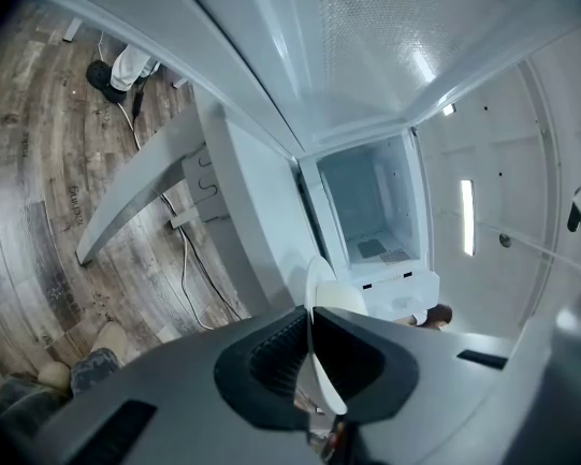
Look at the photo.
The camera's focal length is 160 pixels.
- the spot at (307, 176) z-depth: 29.0 cm
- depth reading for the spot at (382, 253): 38.5 cm
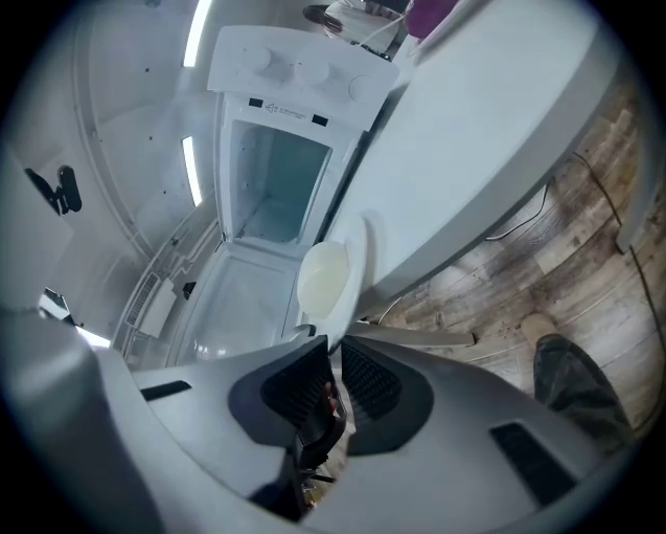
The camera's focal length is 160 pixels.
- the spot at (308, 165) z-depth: 43.7 cm
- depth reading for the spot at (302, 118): 17.2 cm
